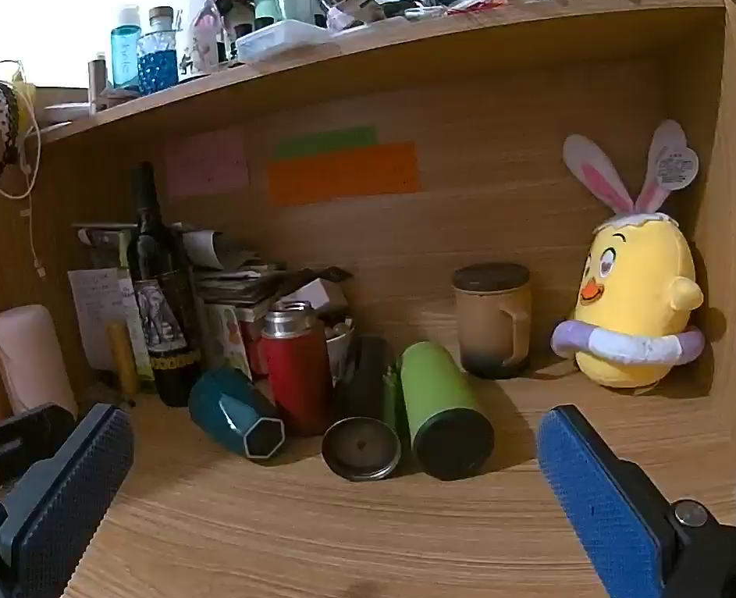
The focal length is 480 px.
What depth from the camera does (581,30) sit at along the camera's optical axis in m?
0.333

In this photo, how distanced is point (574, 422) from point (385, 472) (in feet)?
1.018

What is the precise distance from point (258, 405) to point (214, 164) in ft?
1.317

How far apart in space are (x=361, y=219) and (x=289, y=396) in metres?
0.269

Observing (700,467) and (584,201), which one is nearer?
(700,467)

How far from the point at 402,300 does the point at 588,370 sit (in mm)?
269

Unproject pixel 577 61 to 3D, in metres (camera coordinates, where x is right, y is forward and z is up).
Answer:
(0.246, 0.467, 0.267)

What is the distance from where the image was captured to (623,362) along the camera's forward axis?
39.1cm

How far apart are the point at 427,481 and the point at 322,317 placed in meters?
0.284

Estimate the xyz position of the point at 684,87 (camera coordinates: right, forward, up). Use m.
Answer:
(0.338, 0.389, 0.213)

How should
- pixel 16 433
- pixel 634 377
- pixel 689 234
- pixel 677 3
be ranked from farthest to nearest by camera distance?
pixel 689 234 → pixel 634 377 → pixel 677 3 → pixel 16 433

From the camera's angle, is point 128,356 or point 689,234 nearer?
point 689,234

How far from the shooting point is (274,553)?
0.306m

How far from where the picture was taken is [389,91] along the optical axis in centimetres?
56.5

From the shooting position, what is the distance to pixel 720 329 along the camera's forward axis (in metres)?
0.377

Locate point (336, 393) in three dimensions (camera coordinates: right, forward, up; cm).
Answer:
(-2.9, 44.6, -8.8)

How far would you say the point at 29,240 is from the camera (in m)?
0.523

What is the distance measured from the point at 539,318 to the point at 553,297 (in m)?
0.034

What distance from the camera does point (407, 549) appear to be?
30.3 centimetres

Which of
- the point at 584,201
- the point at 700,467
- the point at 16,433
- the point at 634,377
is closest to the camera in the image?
the point at 16,433

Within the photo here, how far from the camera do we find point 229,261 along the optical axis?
2.041ft

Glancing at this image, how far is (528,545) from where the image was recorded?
11.27 inches

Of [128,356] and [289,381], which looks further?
[128,356]
